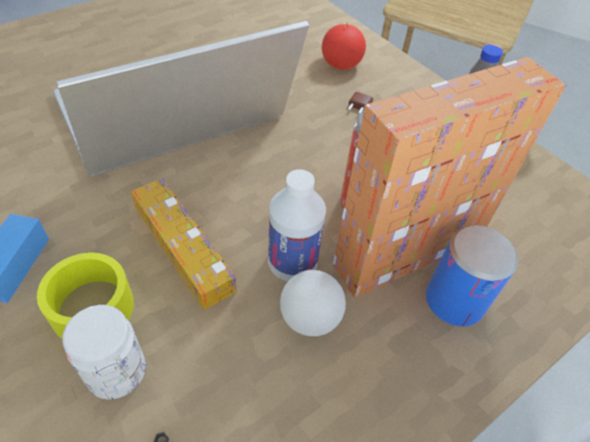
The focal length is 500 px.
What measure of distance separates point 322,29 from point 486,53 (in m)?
0.38

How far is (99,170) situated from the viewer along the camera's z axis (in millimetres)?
724

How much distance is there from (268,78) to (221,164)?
0.14m

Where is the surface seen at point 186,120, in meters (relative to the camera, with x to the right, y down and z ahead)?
(-0.154, -0.143, 0.716)

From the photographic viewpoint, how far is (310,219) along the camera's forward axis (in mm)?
554

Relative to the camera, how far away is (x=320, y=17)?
1.06m

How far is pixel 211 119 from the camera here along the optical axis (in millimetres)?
745

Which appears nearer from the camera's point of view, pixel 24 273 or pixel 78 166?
pixel 24 273

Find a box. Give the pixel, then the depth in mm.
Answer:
(184, 244), 619 mm

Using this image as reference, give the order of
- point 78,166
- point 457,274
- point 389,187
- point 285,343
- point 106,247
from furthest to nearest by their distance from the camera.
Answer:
point 78,166 → point 106,247 → point 285,343 → point 457,274 → point 389,187

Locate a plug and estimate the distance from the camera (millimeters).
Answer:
[359,101], 854 millimeters

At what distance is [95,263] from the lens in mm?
590

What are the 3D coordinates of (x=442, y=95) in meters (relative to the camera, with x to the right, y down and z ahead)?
(0.138, -0.117, 0.471)

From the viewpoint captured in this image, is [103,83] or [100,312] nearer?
[100,312]

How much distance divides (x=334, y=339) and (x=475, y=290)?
167mm

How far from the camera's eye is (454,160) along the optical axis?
49.6cm

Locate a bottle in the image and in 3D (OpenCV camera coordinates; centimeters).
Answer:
[295, 226], at (0.1, 0.7, 55.3)

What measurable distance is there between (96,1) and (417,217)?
2.838 feet

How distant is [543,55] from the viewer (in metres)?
2.41

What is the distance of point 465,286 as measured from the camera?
546 millimetres
